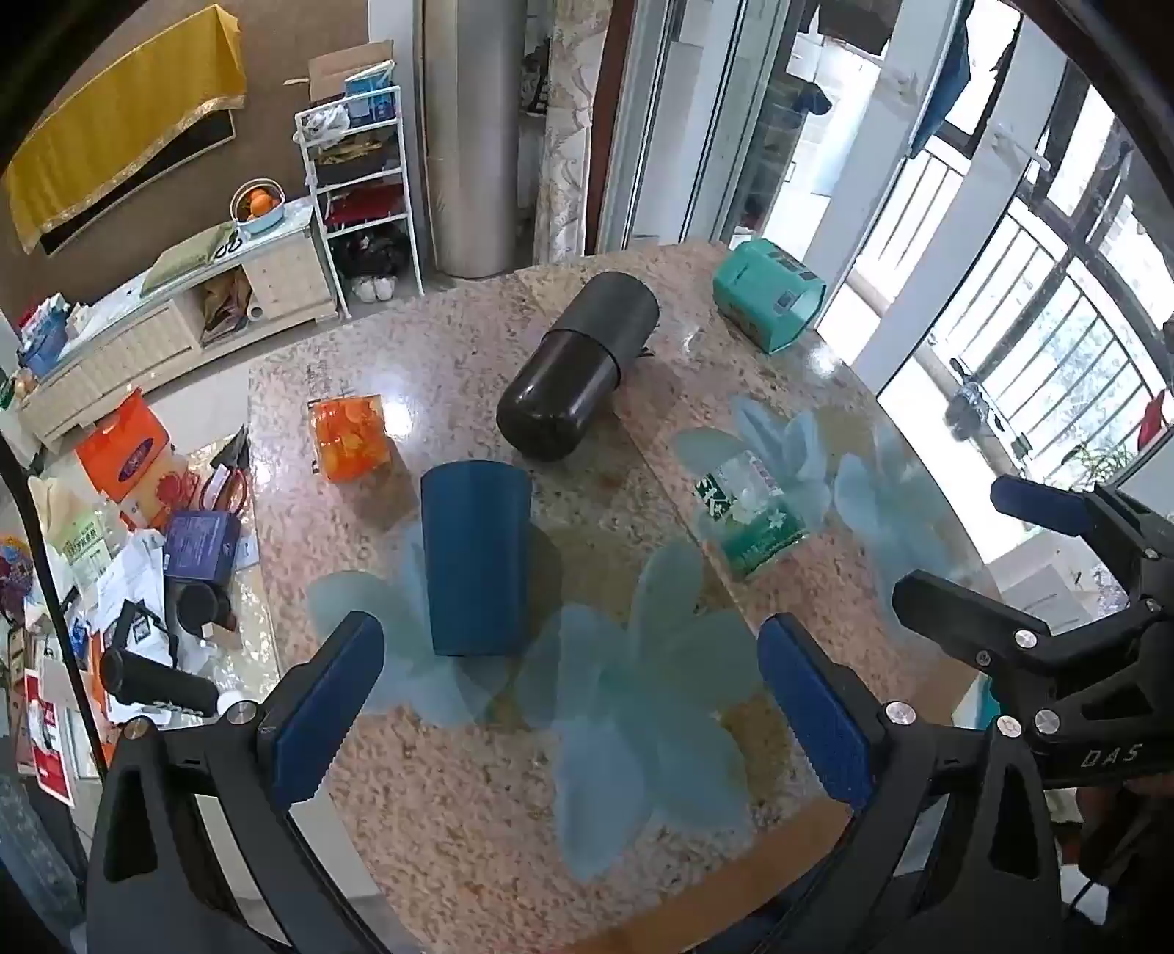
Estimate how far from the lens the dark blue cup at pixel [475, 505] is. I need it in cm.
~26.5 cm.

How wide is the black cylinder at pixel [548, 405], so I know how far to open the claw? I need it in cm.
~6.8 cm.

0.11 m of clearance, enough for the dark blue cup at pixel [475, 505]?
Yes.

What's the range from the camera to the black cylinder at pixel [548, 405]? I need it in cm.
~31.3 cm.

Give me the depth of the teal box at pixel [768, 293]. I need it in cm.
~39.8 cm.

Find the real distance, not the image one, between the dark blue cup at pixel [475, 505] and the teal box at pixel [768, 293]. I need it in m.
~0.355 m.

